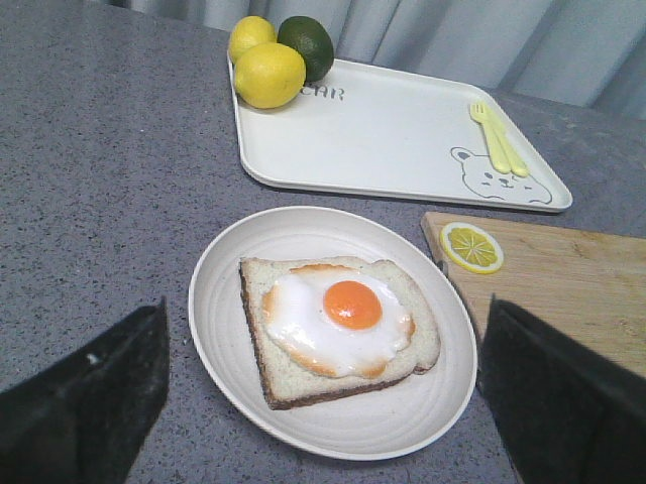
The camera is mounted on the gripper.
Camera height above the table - 28.0 centimeters
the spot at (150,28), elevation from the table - 0.0 centimeters
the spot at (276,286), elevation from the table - 2.6 centimeters
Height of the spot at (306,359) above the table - 2.1 centimeters
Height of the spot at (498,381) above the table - 20.5 centimeters
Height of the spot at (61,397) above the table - 20.9 centimeters
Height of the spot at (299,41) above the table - 5.5 centimeters
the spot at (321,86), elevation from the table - 0.0 centimeters
